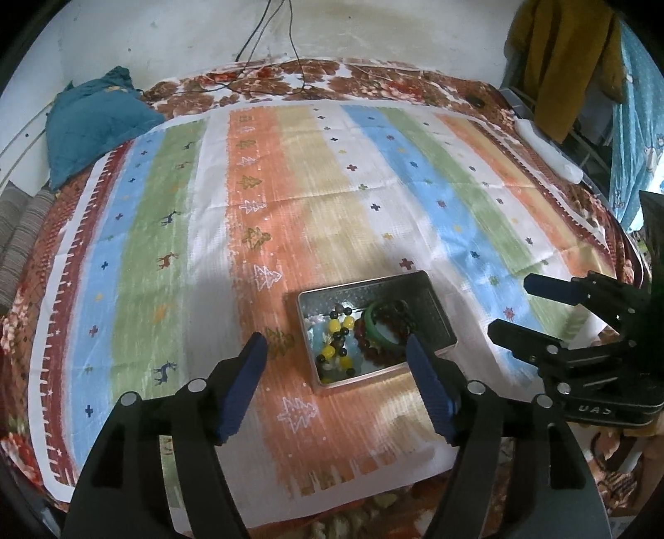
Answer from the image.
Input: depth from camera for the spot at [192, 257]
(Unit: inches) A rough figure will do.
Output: about 12 in
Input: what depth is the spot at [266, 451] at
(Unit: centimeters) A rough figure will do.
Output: about 19 cm
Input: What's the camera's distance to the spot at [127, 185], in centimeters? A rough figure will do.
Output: about 38 cm
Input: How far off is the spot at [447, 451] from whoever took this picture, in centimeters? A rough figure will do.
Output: about 17 cm
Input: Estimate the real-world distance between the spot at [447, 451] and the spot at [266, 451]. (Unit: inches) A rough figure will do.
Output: about 7 in
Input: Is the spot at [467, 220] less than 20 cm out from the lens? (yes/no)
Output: no
